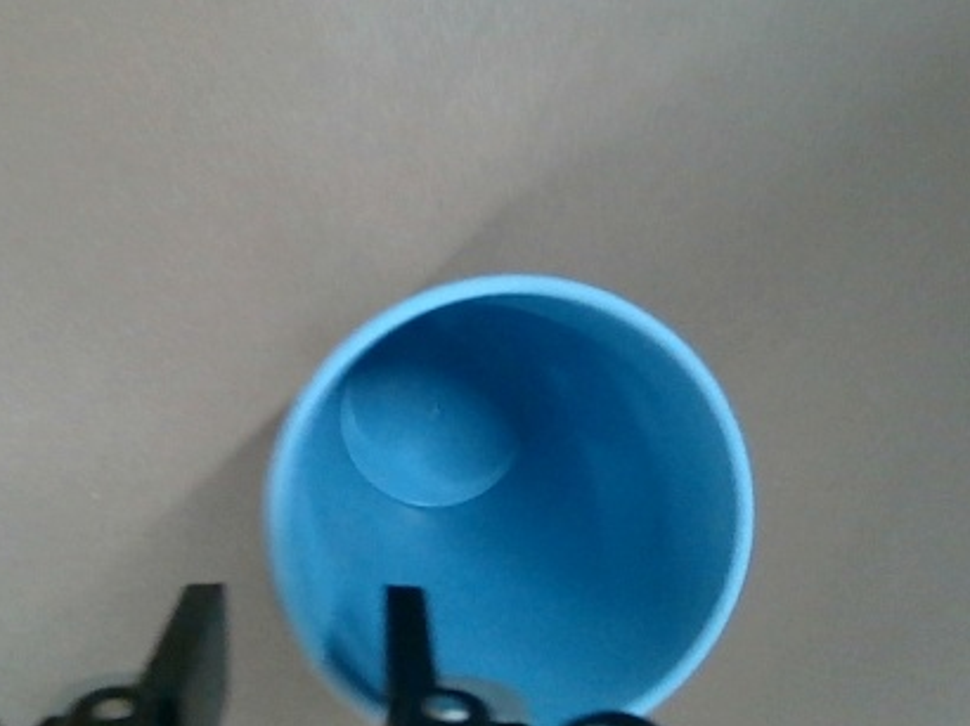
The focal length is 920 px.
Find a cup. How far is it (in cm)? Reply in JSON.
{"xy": [516, 450], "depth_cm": 24.8}
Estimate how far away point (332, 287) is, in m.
0.24
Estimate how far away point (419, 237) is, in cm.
24.6
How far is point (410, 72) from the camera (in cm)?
24.2
